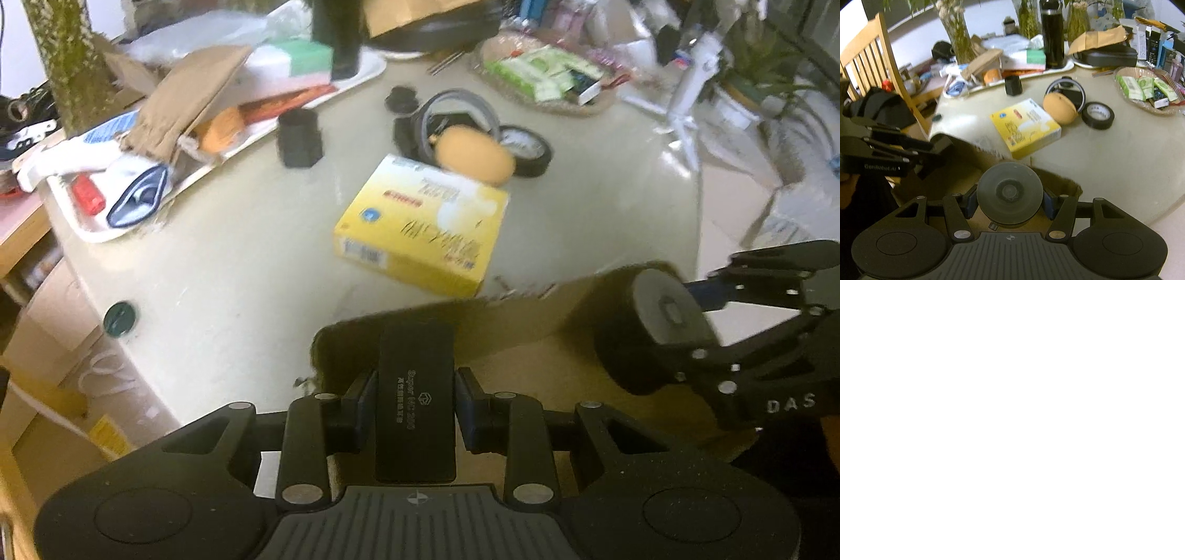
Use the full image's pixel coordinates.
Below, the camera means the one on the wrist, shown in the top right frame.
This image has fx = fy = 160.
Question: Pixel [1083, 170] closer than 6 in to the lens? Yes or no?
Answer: no

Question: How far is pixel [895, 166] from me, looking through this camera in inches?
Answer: 4.8 in

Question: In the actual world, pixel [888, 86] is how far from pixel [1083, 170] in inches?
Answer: 31.0 in

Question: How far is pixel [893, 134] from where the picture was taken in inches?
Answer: 7.3 in

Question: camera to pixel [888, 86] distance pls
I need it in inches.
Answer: 20.7 in

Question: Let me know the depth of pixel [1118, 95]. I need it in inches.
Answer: 13.6 in

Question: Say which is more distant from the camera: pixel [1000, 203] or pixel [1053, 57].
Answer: pixel [1053, 57]

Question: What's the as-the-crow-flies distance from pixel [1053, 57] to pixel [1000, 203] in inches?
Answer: 18.7 in

